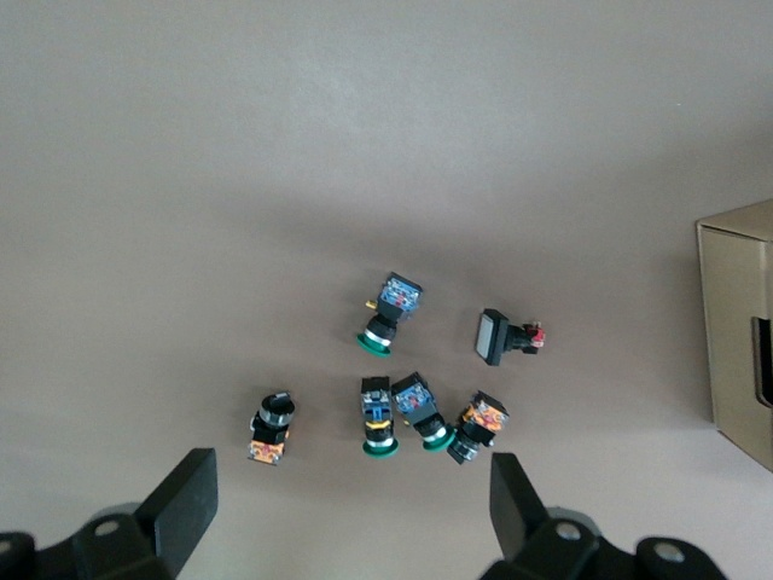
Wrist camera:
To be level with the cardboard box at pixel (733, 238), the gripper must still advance 10 inches.
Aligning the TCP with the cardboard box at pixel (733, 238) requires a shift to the right.
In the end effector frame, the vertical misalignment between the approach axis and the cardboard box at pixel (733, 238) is 3 inches up.
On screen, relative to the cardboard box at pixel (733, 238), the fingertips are lower.
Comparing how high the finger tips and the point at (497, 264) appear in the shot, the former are lower.
